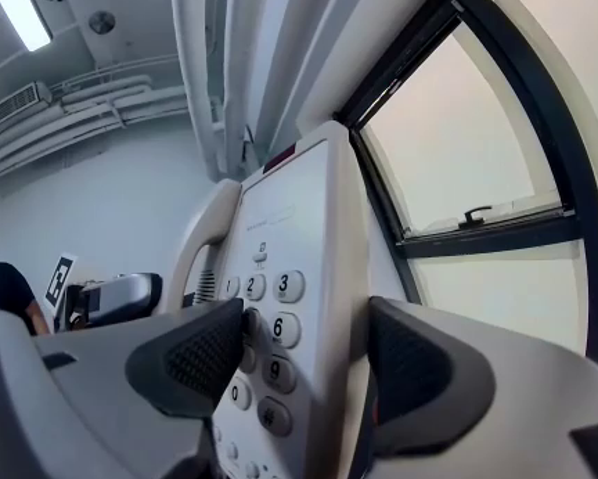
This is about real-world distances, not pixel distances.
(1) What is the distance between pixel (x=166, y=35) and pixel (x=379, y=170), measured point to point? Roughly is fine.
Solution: I get 225 centimetres.
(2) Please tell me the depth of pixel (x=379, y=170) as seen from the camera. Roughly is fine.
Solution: 110 centimetres from the camera.
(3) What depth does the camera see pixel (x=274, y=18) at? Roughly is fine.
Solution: Maybe 56 centimetres.
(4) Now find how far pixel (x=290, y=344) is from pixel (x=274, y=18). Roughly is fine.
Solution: I'd say 105 centimetres.
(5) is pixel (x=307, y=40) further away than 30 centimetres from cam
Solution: Yep
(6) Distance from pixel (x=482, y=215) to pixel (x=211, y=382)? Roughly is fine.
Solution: It comes to 100 centimetres.
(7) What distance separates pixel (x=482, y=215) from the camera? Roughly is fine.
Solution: That's 68 centimetres.
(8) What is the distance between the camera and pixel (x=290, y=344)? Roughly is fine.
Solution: Somewhere near 9 centimetres.
